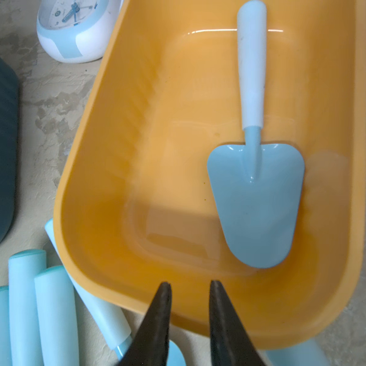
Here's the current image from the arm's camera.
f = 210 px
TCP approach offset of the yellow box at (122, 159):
10 cm.
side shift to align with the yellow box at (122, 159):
6 cm left.
